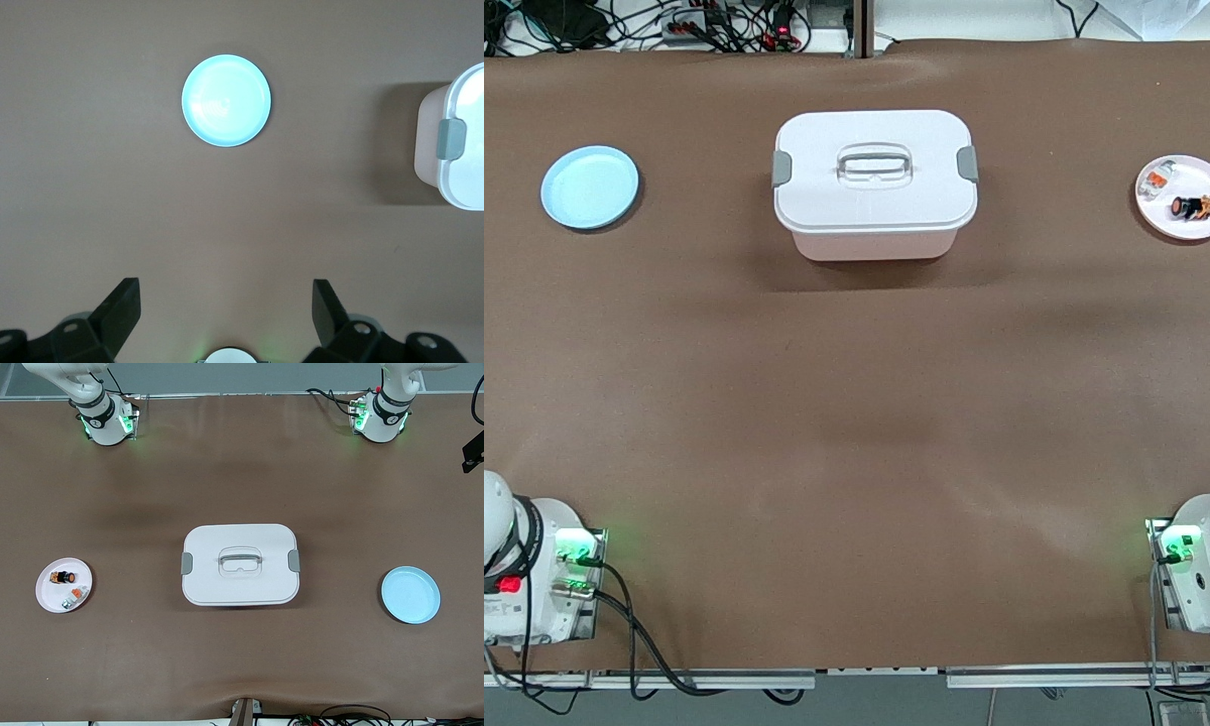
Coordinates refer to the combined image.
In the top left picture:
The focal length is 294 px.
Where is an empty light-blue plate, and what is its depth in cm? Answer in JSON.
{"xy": [226, 100], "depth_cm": 61.6}
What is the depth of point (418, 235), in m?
0.652
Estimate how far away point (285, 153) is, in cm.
63.6
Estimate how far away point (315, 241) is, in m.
0.667
